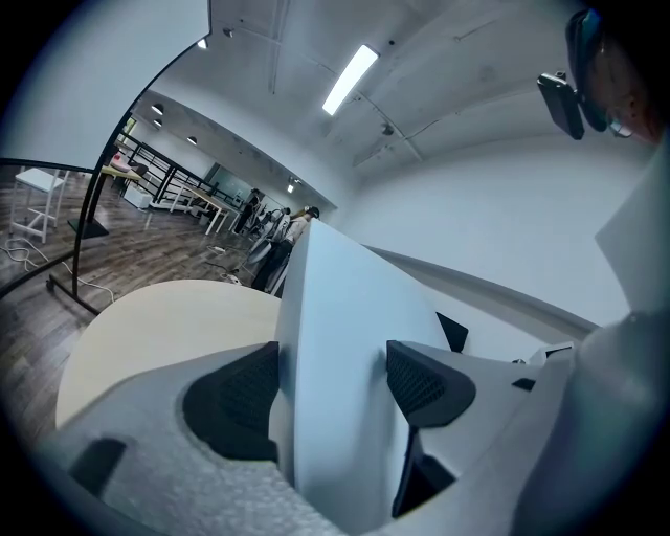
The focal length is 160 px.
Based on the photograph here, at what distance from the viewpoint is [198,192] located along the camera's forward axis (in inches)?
114.63

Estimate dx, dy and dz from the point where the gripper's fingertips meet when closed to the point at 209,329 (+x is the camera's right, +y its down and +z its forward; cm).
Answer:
(-33.8, 12.3, 23.1)

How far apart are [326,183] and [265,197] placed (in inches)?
106.82

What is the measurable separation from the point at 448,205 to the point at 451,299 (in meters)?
0.887

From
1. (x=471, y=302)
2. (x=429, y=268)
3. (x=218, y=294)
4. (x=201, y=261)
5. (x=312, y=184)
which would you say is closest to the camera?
(x=218, y=294)

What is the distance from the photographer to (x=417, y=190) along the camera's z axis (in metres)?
1.767

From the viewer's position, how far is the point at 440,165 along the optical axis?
159.0 cm

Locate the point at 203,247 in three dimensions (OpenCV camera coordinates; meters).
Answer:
(-2.351, -0.281, 2.391)

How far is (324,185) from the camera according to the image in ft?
10.485

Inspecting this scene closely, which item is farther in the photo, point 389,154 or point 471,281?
point 389,154

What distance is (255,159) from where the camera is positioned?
4.370 m

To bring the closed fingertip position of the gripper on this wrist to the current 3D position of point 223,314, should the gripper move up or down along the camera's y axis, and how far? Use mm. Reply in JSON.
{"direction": "down", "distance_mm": 109}

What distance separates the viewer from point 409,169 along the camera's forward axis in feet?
7.020

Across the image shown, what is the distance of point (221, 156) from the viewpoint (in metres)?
3.914

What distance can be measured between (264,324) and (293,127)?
12.425 feet

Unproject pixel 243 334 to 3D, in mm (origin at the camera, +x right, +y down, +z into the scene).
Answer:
(-271, 214, 415)

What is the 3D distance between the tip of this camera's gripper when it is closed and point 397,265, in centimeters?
169.2

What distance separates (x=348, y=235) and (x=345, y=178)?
1.561 metres

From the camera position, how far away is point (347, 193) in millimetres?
3394

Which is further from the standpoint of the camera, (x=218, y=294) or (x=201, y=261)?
(x=201, y=261)

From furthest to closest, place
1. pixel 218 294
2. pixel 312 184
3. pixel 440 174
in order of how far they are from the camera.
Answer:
pixel 312 184 > pixel 440 174 > pixel 218 294

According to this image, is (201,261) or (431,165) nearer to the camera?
(431,165)

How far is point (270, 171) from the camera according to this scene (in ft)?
15.236

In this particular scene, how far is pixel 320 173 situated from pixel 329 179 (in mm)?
224

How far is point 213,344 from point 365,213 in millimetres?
2629

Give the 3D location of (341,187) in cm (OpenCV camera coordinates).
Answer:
(17.6, -167.7, 333.3)

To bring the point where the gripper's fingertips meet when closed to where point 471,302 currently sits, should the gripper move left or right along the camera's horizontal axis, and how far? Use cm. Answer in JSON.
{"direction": "right", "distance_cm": 95.3}
